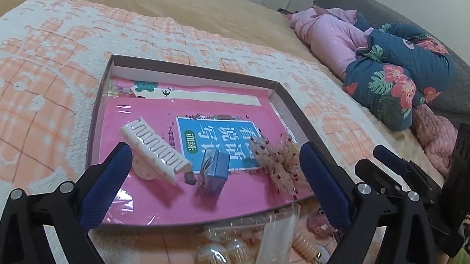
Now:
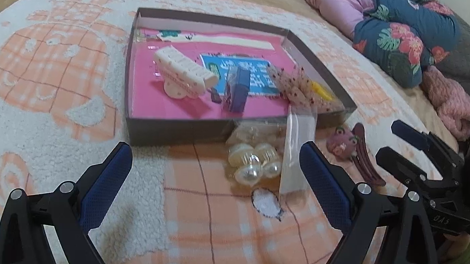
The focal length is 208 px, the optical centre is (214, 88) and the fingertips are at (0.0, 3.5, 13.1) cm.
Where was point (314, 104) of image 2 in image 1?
[299, 183]
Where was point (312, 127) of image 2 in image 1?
[291, 228]
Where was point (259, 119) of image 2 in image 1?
[234, 219]
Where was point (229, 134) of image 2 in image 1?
[200, 231]
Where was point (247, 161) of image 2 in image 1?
out of view
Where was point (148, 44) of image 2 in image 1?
[119, 103]
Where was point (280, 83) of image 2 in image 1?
[262, 159]
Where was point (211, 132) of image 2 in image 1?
[181, 229]
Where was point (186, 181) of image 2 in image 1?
out of view
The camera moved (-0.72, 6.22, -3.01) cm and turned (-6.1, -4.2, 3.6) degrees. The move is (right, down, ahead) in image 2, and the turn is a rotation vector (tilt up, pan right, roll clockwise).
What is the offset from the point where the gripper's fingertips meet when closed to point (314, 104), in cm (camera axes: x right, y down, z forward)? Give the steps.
In image 1: (299, 183)
Lens distortion: too large to triangulate
Estimated depth ≈ 25.2 cm
Right of the camera ≈ 13.3 cm
Down from the camera ≈ 2.1 cm
Offset = (right, down, depth) − fingertips = (13.3, 2.1, 25.2) − (0.0, 3.5, 13.1) = (13.3, -1.4, 12.1) cm
Between the fingers? no
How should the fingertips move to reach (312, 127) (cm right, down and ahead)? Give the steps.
In image 1: (291, 228)
Lens distortion: too large to triangulate
Estimated depth ≈ 17.0 cm
Right of the camera ≈ 8.9 cm
Down from the camera ≈ 3.6 cm
Offset = (right, down, depth) − fingertips = (8.9, 3.6, 17.0) − (0.0, 3.5, 13.1) = (8.9, 0.1, 3.9) cm
Between the fingers? no
